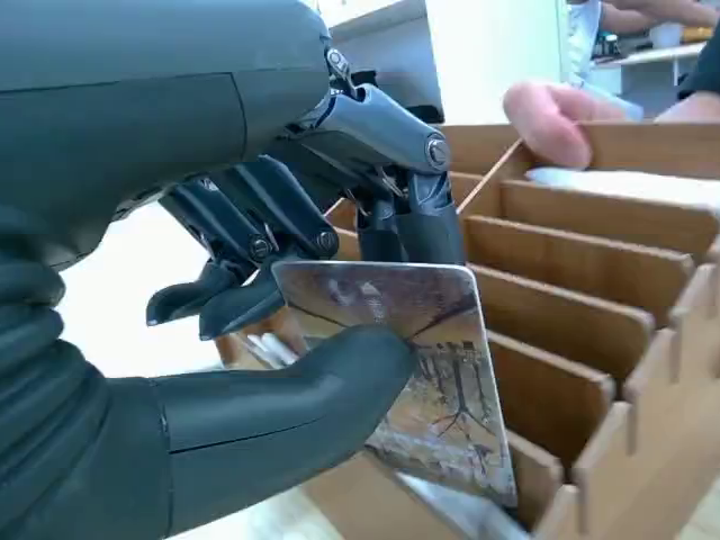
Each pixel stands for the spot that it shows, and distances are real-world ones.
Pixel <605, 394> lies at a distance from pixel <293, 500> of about 16.8 cm.
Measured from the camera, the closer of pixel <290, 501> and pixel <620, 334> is pixel <620, 334>.
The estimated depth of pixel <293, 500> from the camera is 23.3 cm.
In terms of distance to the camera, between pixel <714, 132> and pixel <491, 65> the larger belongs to pixel <491, 65>.
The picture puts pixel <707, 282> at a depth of 12.1 cm.
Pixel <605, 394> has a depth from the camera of 11.8 cm.
